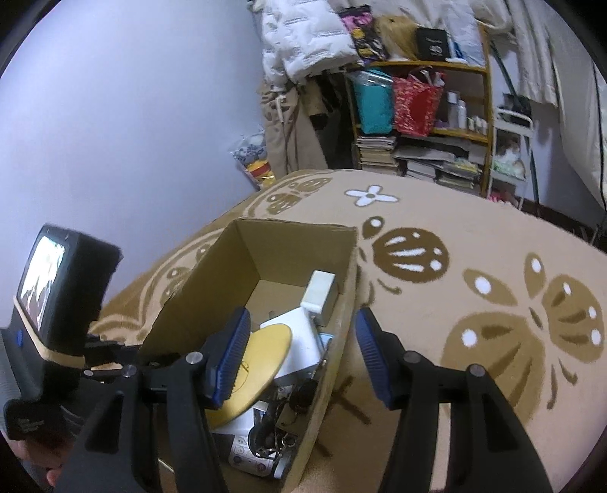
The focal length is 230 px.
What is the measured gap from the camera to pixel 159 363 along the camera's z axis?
0.152m

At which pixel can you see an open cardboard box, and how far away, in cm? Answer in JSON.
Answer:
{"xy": [204, 303], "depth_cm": 22.4}

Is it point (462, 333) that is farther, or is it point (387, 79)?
point (387, 79)

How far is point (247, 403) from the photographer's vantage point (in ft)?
0.526

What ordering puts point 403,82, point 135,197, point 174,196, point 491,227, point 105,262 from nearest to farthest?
point 105,262 → point 491,227 → point 403,82 → point 135,197 → point 174,196

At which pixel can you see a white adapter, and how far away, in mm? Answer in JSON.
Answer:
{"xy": [300, 333], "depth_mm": 197}

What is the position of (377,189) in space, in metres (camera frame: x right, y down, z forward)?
(0.161, -0.134, 0.467)

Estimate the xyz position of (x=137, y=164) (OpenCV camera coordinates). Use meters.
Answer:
(-0.781, -0.417, 0.851)

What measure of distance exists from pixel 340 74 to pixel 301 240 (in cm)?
112.1

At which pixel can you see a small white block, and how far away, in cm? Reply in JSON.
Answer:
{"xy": [321, 291], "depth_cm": 23.8}

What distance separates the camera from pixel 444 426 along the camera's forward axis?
0.467 ft

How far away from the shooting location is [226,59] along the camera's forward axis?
0.928 metres

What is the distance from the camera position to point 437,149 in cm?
91.5

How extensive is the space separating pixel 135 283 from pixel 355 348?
45.4cm

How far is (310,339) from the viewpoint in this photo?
191mm

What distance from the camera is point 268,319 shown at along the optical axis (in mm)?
277

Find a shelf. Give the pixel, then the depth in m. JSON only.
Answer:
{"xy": [417, 151], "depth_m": 0.957}

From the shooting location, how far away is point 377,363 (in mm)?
79

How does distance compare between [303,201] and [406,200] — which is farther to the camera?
[303,201]

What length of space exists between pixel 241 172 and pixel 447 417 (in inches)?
54.68

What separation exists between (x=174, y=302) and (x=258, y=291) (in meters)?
0.139
